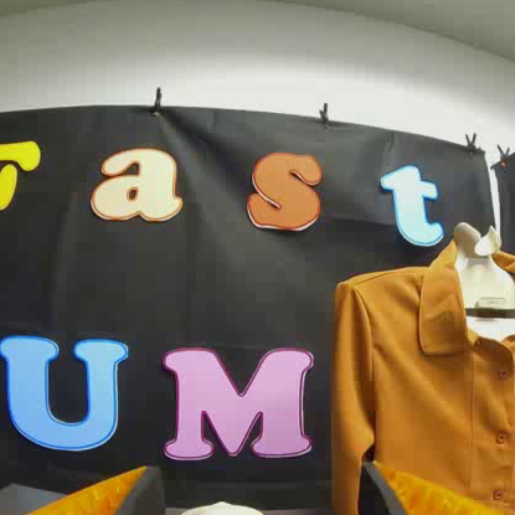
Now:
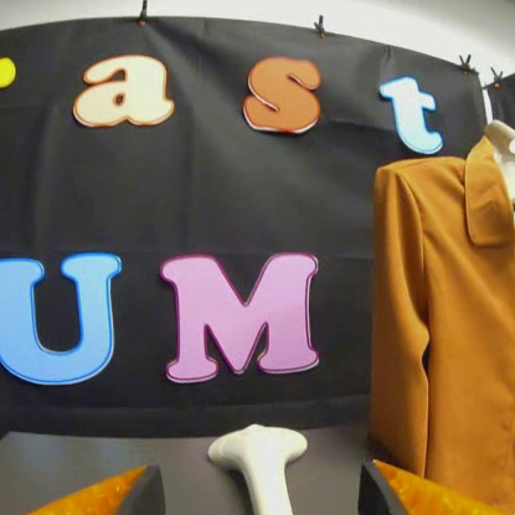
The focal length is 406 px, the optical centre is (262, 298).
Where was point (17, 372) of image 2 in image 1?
[29, 435]
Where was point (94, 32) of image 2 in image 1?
[113, 120]
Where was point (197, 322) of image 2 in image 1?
[196, 408]
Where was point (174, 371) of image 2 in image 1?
[171, 449]
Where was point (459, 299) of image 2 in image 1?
[407, 406]
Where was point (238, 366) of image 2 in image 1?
[233, 449]
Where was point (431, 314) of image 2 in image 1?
[377, 420]
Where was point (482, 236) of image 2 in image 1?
[434, 346]
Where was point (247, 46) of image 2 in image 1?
[253, 140]
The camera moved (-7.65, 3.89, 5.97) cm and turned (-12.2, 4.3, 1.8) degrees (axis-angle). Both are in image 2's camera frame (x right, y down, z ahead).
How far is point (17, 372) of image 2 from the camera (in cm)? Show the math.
Match in image 1: (29, 435)
Lens distortion: too large to triangulate
Depth ≈ 75.0 cm
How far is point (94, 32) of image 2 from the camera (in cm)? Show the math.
Match in image 1: (113, 120)
Lens distortion: too large to triangulate
Depth ≈ 74.4 cm
